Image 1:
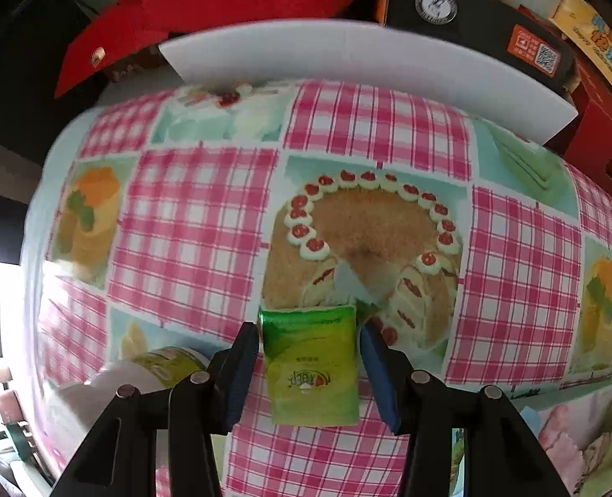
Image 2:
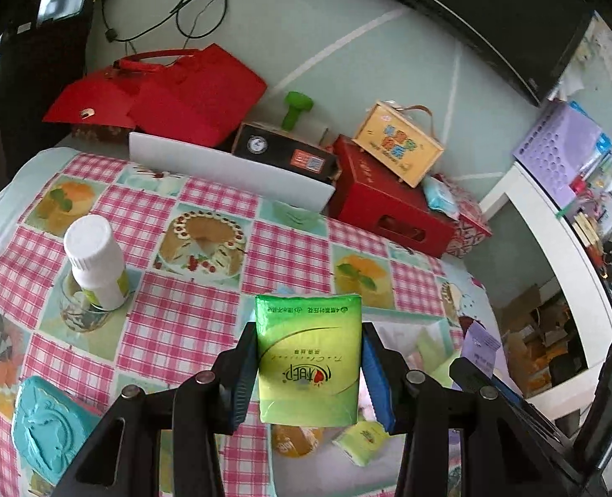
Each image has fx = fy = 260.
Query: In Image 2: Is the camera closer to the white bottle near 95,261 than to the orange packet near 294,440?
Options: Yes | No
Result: Yes
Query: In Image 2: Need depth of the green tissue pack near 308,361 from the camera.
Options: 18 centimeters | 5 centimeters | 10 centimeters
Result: 10 centimeters
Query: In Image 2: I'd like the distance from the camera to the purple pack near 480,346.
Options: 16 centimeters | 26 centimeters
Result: 16 centimeters
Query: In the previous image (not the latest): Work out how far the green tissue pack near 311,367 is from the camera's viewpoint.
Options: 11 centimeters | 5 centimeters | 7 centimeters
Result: 11 centimeters
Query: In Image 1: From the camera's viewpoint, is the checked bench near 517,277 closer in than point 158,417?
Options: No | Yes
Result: No
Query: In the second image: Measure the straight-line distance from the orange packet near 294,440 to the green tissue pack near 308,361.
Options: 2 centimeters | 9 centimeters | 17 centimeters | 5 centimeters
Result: 17 centimeters
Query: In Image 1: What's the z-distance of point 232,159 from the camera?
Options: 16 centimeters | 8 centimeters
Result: 16 centimeters
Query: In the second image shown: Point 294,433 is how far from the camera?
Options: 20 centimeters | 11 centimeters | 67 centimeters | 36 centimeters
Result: 20 centimeters
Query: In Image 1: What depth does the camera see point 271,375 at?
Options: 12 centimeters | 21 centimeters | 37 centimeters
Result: 12 centimeters
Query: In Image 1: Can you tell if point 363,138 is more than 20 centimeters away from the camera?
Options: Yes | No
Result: No
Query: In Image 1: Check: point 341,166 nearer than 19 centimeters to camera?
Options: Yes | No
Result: Yes
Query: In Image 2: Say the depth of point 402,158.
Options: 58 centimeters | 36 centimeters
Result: 58 centimeters
